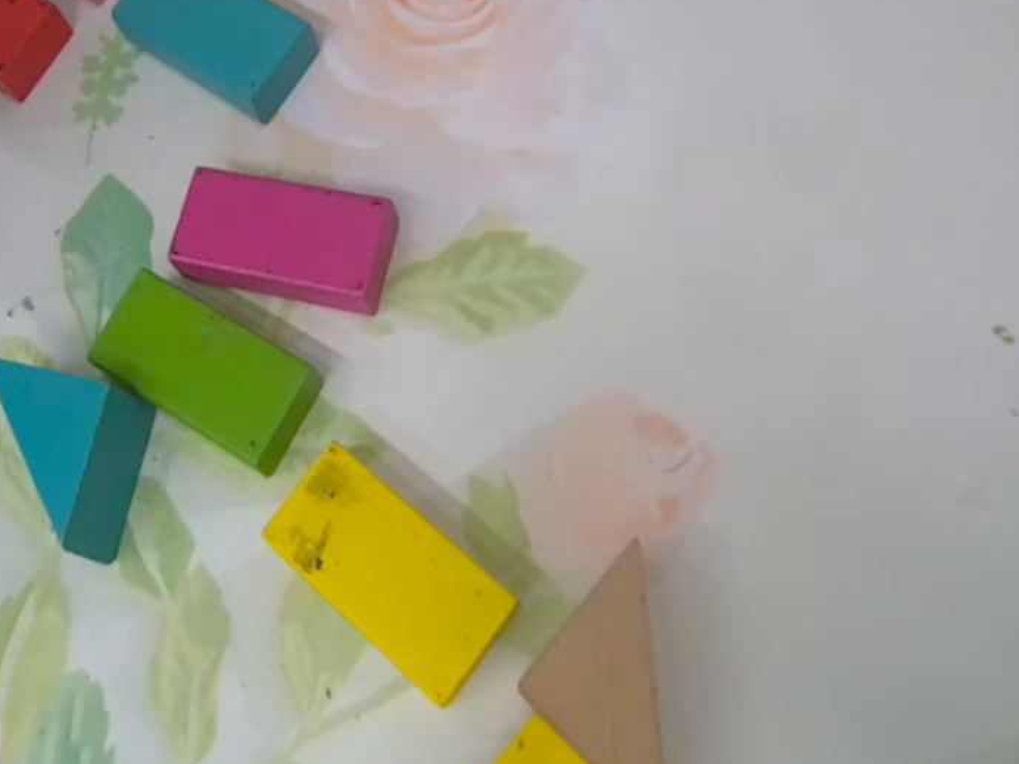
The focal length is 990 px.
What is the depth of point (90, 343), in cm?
29.3
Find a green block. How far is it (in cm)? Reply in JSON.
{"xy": [237, 389], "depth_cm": 26.4}
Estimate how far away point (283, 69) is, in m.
0.298
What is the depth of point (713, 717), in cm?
23.1
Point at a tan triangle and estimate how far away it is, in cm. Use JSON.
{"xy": [591, 683], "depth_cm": 21.1}
